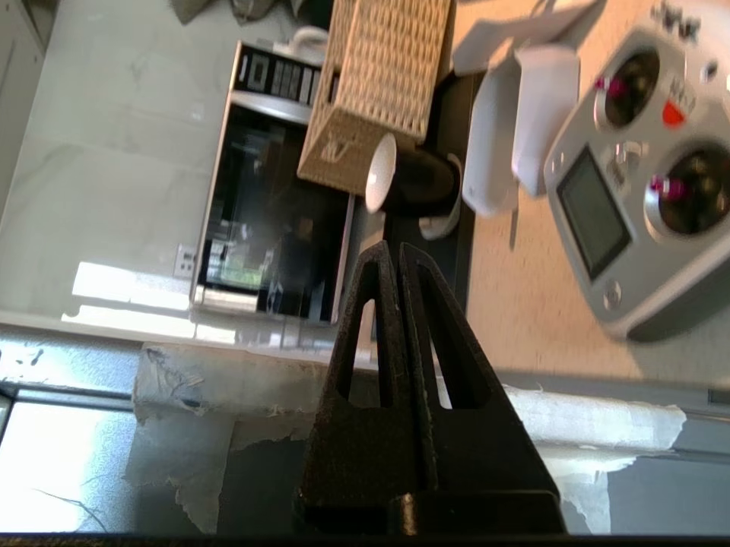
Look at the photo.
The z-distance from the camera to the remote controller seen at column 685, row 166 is 255 millimetres.
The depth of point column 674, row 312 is 267 millimetres.
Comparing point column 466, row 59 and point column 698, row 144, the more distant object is point column 466, row 59.
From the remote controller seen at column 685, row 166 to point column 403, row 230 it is 478 millimetres.
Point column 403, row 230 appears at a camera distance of 720 millimetres.
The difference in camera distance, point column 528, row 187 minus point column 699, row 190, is 157 millimetres.
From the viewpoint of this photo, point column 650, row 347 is 314 millimetres away.
